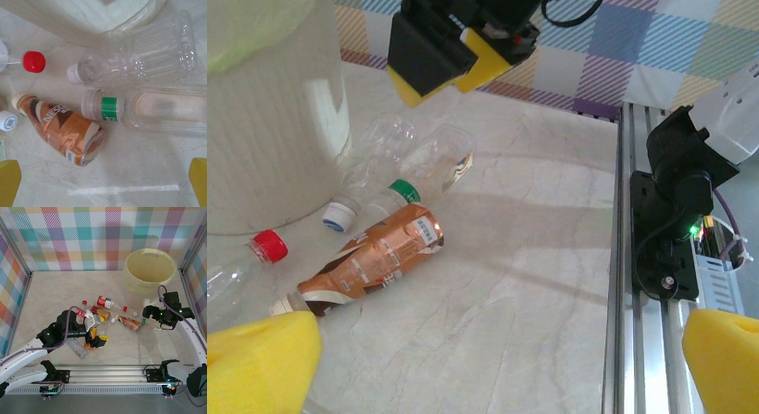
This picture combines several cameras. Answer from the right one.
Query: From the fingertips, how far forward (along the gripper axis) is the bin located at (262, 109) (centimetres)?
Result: Roughly 23.7cm ahead of the tips.
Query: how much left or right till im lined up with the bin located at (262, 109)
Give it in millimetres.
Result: Best guess: 200mm to the left.
